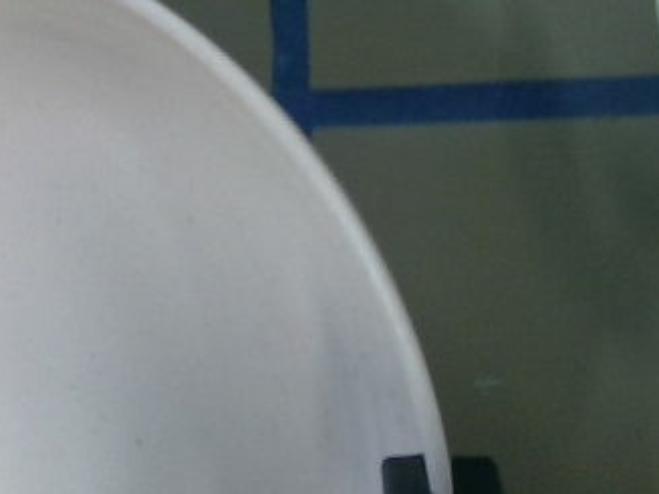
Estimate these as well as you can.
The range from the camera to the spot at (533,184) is 25 centimetres.
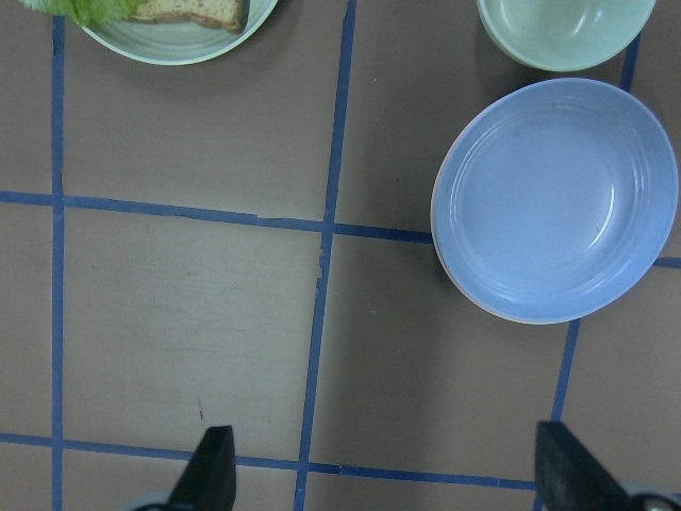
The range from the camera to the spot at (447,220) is 43 centimetres.
